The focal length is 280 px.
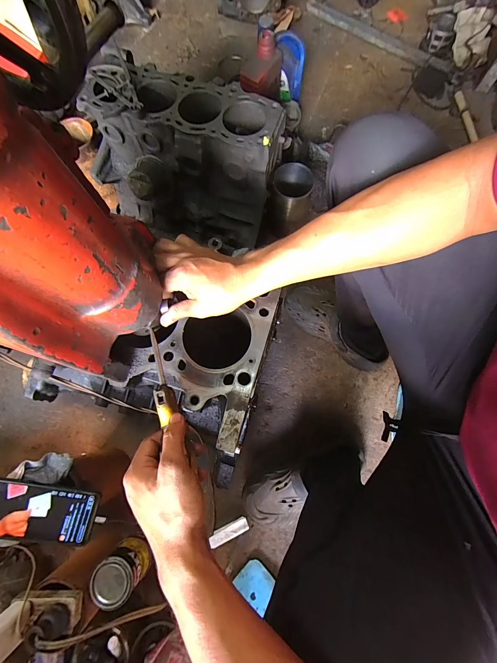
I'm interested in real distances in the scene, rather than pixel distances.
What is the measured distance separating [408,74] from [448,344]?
40.80 inches

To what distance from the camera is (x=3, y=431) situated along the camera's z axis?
669mm

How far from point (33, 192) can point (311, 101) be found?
1056mm

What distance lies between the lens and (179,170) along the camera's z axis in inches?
25.16

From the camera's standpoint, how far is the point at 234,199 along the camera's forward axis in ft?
2.214

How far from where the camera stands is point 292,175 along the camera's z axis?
664 millimetres

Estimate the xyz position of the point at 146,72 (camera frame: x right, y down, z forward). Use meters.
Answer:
(-0.210, -0.536, 0.585)

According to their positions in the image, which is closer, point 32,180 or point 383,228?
point 32,180

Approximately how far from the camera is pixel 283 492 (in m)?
0.560

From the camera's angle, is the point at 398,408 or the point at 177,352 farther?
the point at 398,408

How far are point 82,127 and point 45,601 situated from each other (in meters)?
0.941

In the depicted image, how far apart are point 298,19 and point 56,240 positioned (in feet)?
4.384

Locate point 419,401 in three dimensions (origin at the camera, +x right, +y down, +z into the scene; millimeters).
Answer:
(231, 94, 382)

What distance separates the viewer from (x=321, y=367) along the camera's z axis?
2.241 feet

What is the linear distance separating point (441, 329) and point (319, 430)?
0.372 metres

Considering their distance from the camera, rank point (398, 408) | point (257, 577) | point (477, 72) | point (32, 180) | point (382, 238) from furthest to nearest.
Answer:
1. point (477, 72)
2. point (398, 408)
3. point (257, 577)
4. point (382, 238)
5. point (32, 180)

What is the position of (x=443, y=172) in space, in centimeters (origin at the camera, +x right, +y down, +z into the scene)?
(17.3, -14.1, 25.1)

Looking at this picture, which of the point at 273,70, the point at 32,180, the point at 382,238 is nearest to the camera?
the point at 32,180

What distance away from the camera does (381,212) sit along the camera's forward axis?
0.901 ft

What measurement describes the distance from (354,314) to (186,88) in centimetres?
57.6

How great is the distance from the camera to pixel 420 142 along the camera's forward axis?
301mm

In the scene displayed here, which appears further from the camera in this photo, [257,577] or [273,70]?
[273,70]

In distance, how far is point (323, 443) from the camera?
622 millimetres
